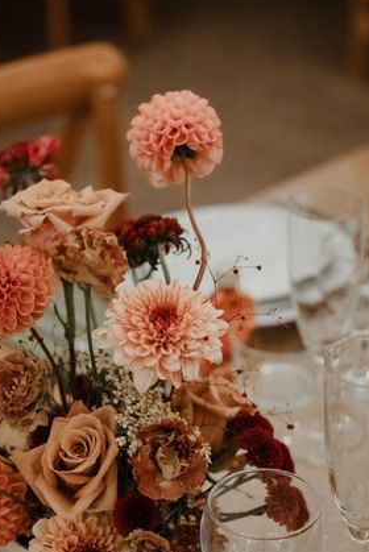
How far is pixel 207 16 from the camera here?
4.57m

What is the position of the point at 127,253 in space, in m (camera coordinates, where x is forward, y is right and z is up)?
(0.77, -0.04, 0.02)

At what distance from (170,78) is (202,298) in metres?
3.37

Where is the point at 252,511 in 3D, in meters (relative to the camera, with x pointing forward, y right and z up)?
(0.76, 0.05, -0.17)

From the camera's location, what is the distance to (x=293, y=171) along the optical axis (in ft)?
10.9

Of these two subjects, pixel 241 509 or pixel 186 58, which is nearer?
pixel 241 509

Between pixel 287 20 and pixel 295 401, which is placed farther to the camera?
pixel 287 20

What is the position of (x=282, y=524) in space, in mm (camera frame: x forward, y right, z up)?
(751, 71, -179)

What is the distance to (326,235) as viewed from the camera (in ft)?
3.39

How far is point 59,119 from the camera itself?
3631 millimetres

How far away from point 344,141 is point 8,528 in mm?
2898

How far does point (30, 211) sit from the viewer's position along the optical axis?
718 millimetres

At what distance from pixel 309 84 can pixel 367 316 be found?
2.89 metres

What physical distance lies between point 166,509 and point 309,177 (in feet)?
2.88

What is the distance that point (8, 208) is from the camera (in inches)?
28.9

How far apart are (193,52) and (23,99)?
2704mm

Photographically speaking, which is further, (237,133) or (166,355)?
(237,133)

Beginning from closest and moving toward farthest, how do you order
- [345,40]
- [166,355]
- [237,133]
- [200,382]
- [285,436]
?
1. [166,355]
2. [200,382]
3. [285,436]
4. [237,133]
5. [345,40]

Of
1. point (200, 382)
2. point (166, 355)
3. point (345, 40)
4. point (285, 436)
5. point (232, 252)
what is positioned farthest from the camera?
point (345, 40)

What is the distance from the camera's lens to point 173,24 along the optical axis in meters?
4.50

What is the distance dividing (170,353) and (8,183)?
312 mm

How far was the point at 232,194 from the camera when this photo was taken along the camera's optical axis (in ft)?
10.5

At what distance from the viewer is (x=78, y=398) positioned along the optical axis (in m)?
0.79
